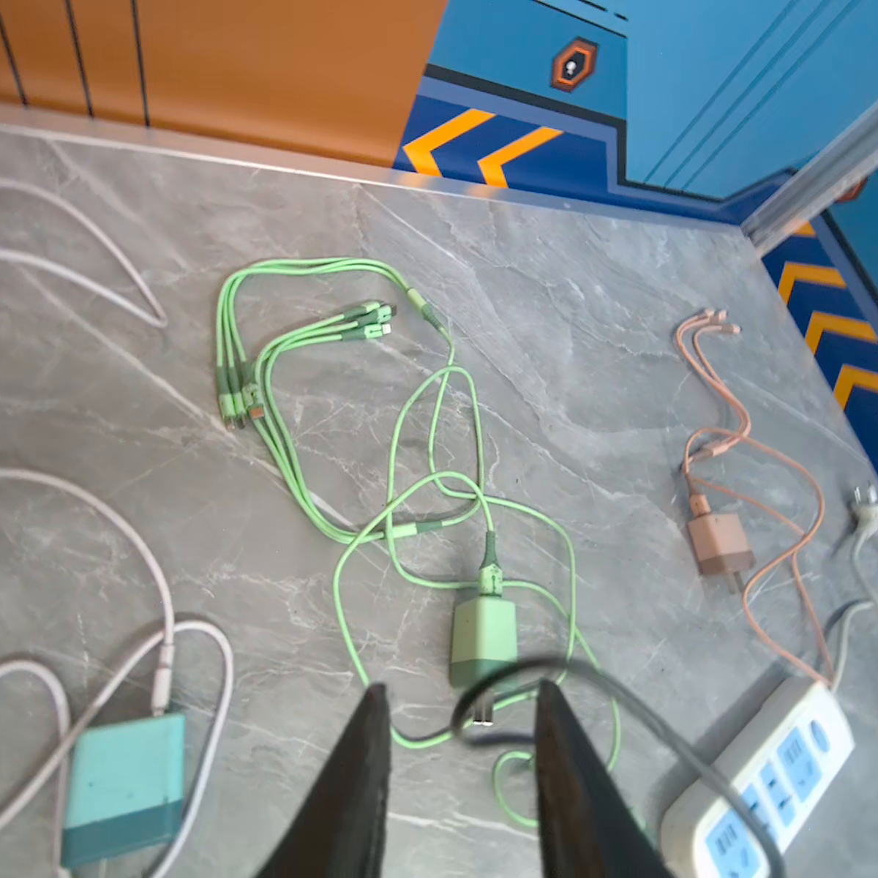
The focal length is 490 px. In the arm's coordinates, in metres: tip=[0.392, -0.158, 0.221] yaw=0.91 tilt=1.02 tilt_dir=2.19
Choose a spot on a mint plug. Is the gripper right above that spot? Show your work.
Mint plug: at (481, 634)
Spot straight below the gripper: (301, 710)
Offset right in the picture ~ 0.087 m
Offset up in the picture ~ 0.035 m
Picture right, in the arm's axes = (cos(yaw), sin(yaw)) = (cos(0.91), sin(0.91)) = (0.614, 0.790)
Picture up, in the arm's axes = (-sin(yaw), cos(yaw)) = (-0.790, 0.614)
Move = offset right * picture right + offset up * picture up = 0.087 * (0.614, 0.790) + 0.035 * (-0.790, 0.614) = (0.026, 0.090) m
Target = tip + move = (0.392, -0.158) + (0.026, 0.090) = (0.418, -0.068) m
Length of the move = sqrt(0.026**2 + 0.090**2) = 0.094 m
Lined up (within 0.02 m)? 0.094 >= 0.02, so no
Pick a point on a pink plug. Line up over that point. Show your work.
Pink plug: at (722, 539)
Spot straight below the gripper: (301, 710)
Offset right in the picture ~ 0.318 m
Offset up in the picture ~ 0.116 m
Picture right, in the arm's axes = (cos(yaw), sin(yaw)) = (cos(0.91), sin(0.91)) = (0.614, 0.790)
Picture up, in the arm's axes = (-sin(yaw), cos(yaw)) = (-0.790, 0.614)
Move = offset right * picture right + offset up * picture up = 0.318 * (0.614, 0.790) + 0.116 * (-0.790, 0.614) = (0.104, 0.322) m
Target = tip + move = (0.392, -0.158) + (0.104, 0.322) = (0.496, 0.164) m
Length of the move = sqrt(0.104**2 + 0.322**2) = 0.338 m
Lined up before moving (within 0.02 m)? 0.338 >= 0.02, so no
